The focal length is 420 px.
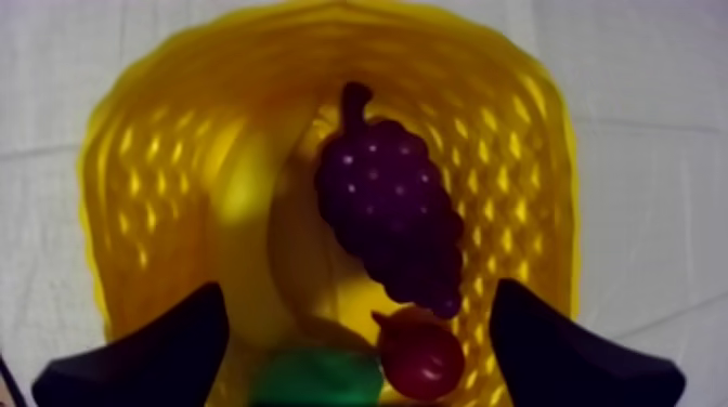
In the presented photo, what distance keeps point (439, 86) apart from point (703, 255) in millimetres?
332

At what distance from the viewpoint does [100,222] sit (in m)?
0.115

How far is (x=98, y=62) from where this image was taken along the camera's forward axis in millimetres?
194

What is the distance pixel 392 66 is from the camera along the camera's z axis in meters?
0.174

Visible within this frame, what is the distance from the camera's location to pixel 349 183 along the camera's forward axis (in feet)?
0.621

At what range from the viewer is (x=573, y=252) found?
0.532 feet

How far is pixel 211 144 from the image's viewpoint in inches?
6.76

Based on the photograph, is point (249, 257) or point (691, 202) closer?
point (249, 257)

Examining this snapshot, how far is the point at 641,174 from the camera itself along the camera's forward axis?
0.283m

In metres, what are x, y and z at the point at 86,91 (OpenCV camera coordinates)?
(-0.166, -0.066, 0.194)

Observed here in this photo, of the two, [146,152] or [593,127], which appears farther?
[593,127]

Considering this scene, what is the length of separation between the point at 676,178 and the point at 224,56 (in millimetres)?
351

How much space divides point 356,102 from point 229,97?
0.197ft

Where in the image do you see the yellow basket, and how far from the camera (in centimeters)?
(163, 184), 14.8 centimeters

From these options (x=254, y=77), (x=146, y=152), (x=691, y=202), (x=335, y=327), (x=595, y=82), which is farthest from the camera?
(x=691, y=202)

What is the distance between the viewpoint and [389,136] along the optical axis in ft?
0.620

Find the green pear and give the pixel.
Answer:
[315,380]

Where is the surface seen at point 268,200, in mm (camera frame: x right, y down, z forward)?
(-52, -2, 200)

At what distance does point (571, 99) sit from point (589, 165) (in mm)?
48
